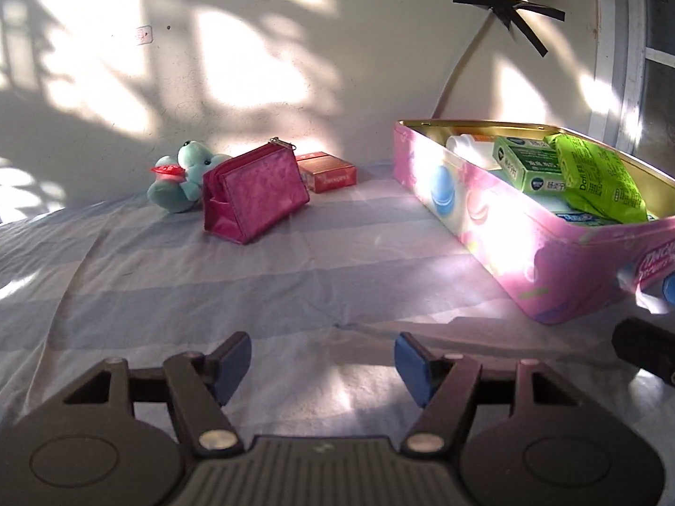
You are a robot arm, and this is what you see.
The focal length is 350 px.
### I want a half-size crop that excludes the teal plush toy. Which half do I discard, right or left?
left

### Would panning the wrist camera slightly right bring the green box at (530, 164) nearer the image centre?
yes

### Was the camera aimed too far right to have the teal plush toy centred?
yes

